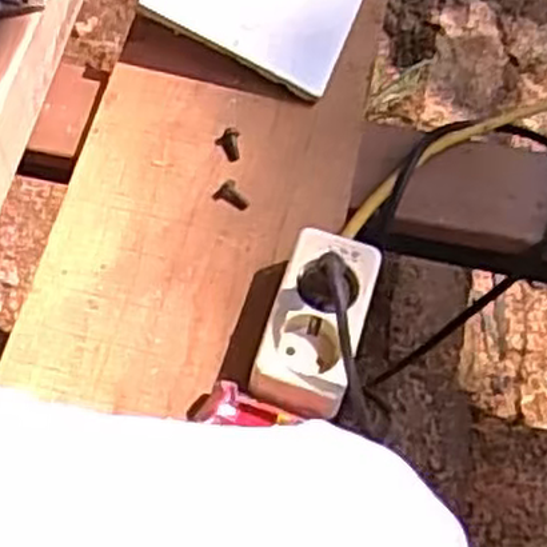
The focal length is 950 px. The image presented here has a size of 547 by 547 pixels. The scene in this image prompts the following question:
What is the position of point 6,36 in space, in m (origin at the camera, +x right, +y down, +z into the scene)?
(-0.184, -0.163, 0.632)

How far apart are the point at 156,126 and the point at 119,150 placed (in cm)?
3.3

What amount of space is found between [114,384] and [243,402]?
8.0 centimetres

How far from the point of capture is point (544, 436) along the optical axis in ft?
5.59

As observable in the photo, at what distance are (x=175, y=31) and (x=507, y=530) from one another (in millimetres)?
1149

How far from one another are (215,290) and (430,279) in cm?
116.5

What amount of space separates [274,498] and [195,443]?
4.6cm

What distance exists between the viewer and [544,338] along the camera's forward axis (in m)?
1.80

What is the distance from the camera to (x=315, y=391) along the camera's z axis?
22.01 inches

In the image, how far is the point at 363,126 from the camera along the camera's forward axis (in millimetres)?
701

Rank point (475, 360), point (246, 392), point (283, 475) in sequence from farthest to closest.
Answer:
point (475, 360)
point (246, 392)
point (283, 475)

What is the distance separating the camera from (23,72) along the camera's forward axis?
63.9cm

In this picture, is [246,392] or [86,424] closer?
[86,424]

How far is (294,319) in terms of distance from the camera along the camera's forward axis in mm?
584

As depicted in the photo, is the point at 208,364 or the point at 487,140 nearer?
the point at 208,364

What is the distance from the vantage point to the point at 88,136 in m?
0.68

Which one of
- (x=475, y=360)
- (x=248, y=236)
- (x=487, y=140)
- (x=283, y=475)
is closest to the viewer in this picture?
(x=283, y=475)

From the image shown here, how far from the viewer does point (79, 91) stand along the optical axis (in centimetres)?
72.4

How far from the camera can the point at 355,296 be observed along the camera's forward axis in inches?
23.31

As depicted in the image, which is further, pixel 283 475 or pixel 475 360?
pixel 475 360

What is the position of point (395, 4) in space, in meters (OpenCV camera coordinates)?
(0.290, -0.643, 2.252)

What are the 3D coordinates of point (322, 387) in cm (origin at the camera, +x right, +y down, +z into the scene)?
(2.7, 6.5, 55.8)

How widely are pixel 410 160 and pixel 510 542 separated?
1030mm
